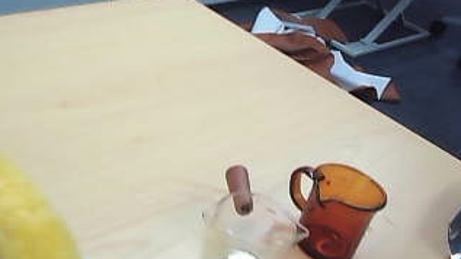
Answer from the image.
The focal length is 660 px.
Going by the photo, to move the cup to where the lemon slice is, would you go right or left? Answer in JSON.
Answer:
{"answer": "left"}
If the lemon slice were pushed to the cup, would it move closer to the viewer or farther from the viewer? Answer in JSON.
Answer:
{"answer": "farther"}
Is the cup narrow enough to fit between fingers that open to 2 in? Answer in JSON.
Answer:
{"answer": false}
